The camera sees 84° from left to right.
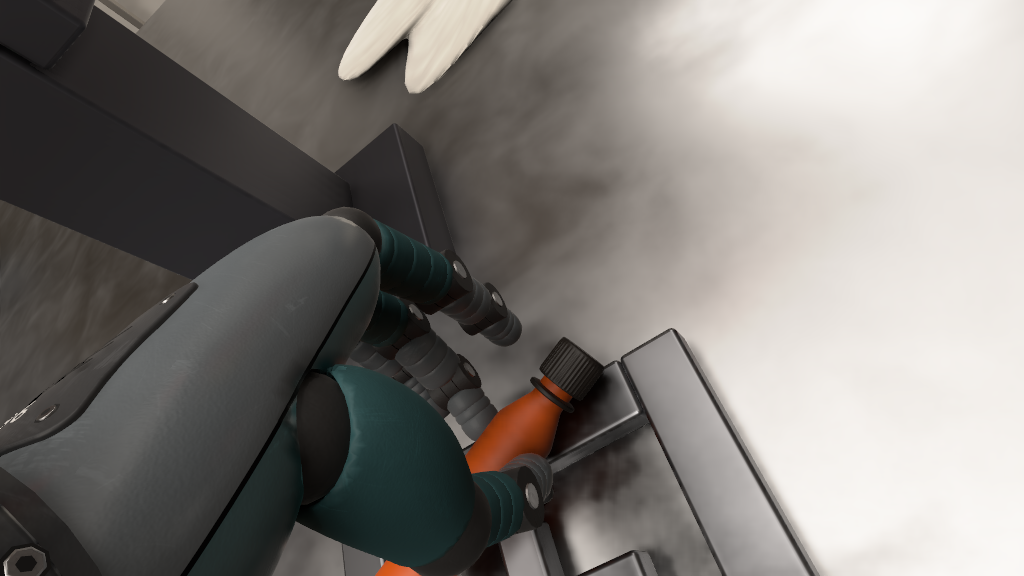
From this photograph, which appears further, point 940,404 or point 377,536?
point 940,404

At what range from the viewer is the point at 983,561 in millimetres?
138

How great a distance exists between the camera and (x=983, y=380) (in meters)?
0.15

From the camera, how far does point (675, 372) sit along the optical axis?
0.609ft

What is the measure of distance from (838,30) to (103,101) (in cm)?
26.3

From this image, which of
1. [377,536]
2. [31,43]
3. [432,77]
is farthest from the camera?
[432,77]

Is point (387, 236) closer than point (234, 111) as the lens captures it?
Yes

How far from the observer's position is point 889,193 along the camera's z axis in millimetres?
183

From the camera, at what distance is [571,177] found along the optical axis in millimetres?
261

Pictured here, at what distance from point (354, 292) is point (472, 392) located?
91mm

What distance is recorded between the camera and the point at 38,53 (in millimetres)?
174

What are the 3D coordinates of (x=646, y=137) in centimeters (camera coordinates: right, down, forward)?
(5.8, -6.4, 24.6)

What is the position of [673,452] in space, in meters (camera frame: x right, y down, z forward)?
(0.049, 0.050, 0.176)

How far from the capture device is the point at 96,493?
0.07 m

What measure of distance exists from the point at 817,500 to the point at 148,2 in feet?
6.60

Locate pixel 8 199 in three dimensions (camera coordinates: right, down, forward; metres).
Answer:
(-0.179, -0.031, 0.204)

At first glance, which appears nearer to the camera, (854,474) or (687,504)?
(854,474)

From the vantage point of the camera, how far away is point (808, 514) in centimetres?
16.1

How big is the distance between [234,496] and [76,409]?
0.02 metres

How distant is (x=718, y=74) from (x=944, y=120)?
8.4cm

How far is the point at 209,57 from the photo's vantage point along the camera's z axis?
2.041 ft

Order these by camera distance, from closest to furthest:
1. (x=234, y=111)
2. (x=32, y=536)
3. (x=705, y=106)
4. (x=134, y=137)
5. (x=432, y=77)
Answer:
(x=32, y=536), (x=134, y=137), (x=705, y=106), (x=234, y=111), (x=432, y=77)

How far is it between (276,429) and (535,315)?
0.536 ft
